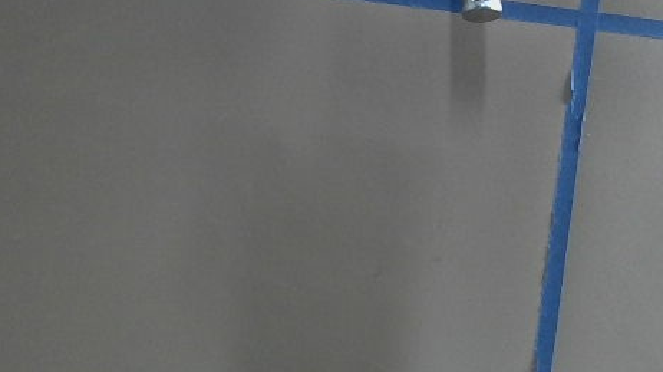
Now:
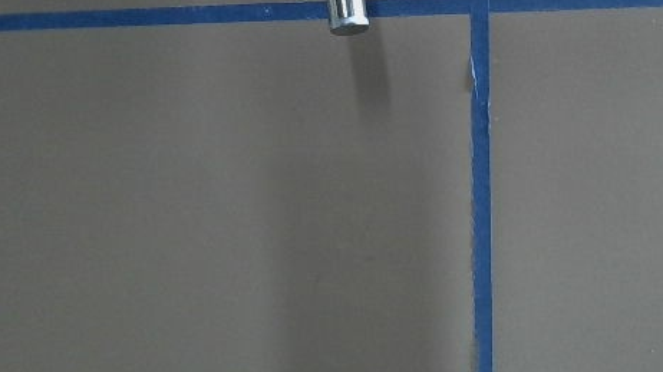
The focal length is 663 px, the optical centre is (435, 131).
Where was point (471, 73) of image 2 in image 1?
[570, 86]
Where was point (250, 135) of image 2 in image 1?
[332, 113]
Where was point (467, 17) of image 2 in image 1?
[573, 31]
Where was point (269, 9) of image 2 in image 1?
out of view
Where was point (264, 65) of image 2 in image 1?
[359, 44]
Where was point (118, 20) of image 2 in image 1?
out of view
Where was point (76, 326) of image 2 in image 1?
[98, 290]
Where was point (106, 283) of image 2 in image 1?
[143, 247]
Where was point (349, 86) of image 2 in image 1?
[444, 80]
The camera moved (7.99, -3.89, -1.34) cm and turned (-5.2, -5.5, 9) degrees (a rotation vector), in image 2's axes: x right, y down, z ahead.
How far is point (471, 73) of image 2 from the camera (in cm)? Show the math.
Same point in image 1: (570, 86)
Lens distortion: small
Without the rotation = (570, 86) rotated by (5.2, 5.5, -9) degrees = (626, -3)
Parallax in x = 626 - 471 = 155 px
Pixels from centre = 626 - 435 = 191 px
Depth = (focal length * move right - pixels from centre * move ahead) / parallax = (663 * 7.99 - 191 * (-1.34)) / 155 = (5297.37 - (-255.94)) / 155 = 5553.31 / 155 = 35.8 cm
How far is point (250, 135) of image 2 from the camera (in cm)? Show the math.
Same point in image 1: (332, 113)
Lens distortion: small
Without the rotation = (332, 113) rotated by (5.2, 5.5, -9) degrees = (390, 65)
Parallax in x = 390 - 250 = 140 px
Pixels from centre = 390 - 435 = -45 px
Depth = (focal length * move right - pixels from centre * move ahead) / parallax = (663 * 7.99 - (-45) * (-1.34)) / 140 = (5297.37 - 60.3) / 140 = 5237.07 / 140 = 37.4 cm
